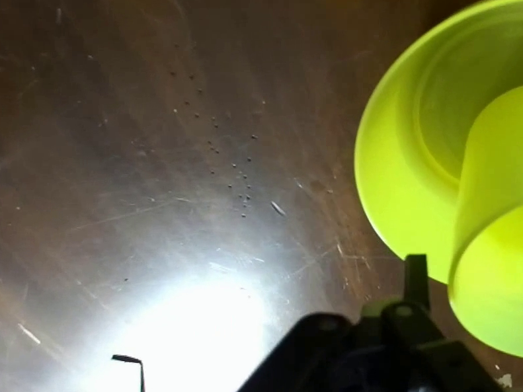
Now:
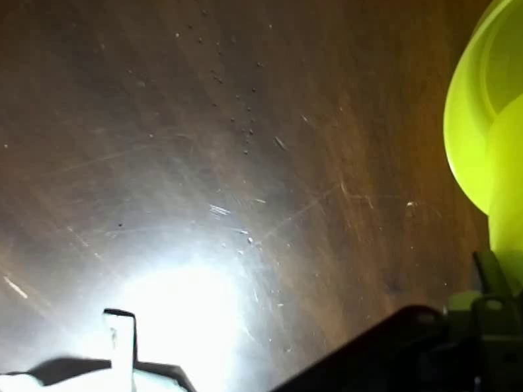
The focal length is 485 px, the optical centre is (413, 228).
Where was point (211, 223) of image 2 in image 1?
[213, 279]
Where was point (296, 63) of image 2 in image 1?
[290, 135]
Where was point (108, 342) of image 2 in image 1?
[117, 385]
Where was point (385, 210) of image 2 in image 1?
[382, 270]
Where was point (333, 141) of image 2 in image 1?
[328, 206]
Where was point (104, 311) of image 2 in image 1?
[112, 357]
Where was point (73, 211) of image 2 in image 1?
[81, 266]
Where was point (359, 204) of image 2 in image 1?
[356, 264]
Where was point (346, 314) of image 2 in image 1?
hidden
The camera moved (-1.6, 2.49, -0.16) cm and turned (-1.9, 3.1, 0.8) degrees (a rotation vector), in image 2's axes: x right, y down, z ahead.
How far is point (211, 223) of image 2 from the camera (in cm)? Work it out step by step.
Same point in image 1: (213, 279)
Lens distortion: small
Corrected for the turn = (213, 279) rotated by (1.9, -3.1, -0.8) degrees = (183, 267)
Parallax in y = 267 − 223 = 44 px
Pixels from centre = 267 − 228 = 39 px
Depth = (focal length × move down − pixels from centre × move ahead) ÷ parallax = (485 × 2.49 − 39 × (-0.16)) ÷ 44 = (1207.65 − (-6.24)) ÷ 44 = 1213.89 ÷ 44 = 27.6 cm
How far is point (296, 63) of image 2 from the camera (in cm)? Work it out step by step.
Same point in image 1: (290, 135)
Lens distortion: small
Corrected for the turn = (290, 135) rotated by (1.9, -3.1, -0.8) degrees = (259, 119)
Parallax in y = 119 − 63 = 56 px
Pixels from centre = 119 − 228 = -109 px
Depth = (focal length × move down − pixels from centre × move ahead) ÷ parallax = (485 × 2.49 − (-109) × (-0.16)) ÷ 56 = (1207.65 − 17.44) ÷ 56 = 1190.21 ÷ 56 = 21.3 cm
